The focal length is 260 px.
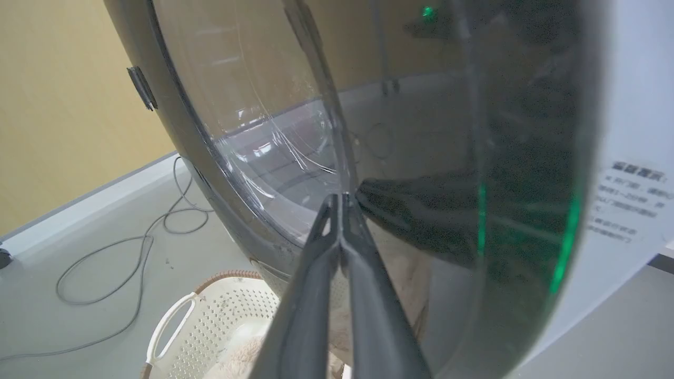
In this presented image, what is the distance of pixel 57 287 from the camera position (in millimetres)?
665

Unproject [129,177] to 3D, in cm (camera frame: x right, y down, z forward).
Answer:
(-76.2, -4.0, 92.9)

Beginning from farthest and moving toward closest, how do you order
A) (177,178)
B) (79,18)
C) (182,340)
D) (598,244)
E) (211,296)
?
(177,178) → (79,18) → (211,296) → (182,340) → (598,244)

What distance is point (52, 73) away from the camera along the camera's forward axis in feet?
2.205

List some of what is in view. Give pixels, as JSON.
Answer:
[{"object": "door", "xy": [247, 231]}]

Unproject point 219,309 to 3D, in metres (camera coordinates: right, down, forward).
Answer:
(-0.230, 0.240, 0.505)

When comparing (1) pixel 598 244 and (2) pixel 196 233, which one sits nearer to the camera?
(1) pixel 598 244

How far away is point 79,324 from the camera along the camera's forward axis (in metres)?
0.584

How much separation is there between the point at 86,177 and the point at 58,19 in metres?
0.471

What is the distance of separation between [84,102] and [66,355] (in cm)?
70.0

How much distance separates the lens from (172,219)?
838 mm

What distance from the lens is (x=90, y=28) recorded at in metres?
0.702

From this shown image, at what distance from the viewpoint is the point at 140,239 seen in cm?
78.2

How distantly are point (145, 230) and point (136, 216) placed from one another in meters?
0.100

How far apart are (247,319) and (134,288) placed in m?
0.353

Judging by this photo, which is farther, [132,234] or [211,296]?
[132,234]

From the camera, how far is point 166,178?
1.021 m

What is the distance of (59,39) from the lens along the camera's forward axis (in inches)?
25.92
